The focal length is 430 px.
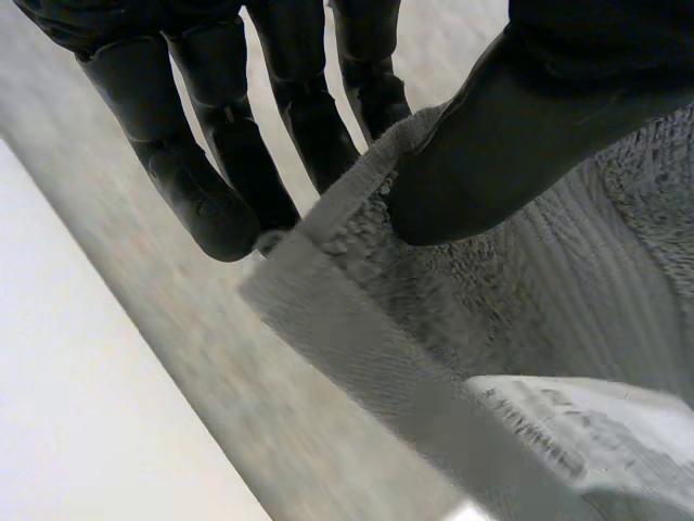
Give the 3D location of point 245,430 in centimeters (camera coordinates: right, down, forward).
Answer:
(-16.1, 26.1, 66.6)

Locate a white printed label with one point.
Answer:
(575,424)

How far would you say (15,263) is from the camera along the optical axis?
1.699 ft

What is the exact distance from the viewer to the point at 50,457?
1.271 feet

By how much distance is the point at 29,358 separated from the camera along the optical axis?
0.439m

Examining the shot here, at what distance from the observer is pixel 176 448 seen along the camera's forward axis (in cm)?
55.5

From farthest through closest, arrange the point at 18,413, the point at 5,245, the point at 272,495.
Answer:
1. the point at 272,495
2. the point at 5,245
3. the point at 18,413

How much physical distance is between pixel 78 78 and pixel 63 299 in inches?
16.13

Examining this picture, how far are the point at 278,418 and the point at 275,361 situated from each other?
3.46 inches

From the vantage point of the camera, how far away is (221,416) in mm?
668

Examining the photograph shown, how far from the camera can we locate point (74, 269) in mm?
625

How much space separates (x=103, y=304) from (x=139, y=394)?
0.158 meters

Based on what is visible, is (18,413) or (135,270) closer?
(18,413)

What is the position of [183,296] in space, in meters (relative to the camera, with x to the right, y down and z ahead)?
(-0.264, 0.053, 0.684)

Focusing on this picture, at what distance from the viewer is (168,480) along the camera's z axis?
502 millimetres

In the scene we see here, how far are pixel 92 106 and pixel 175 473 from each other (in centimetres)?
60.3

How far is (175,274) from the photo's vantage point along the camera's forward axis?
0.688 metres
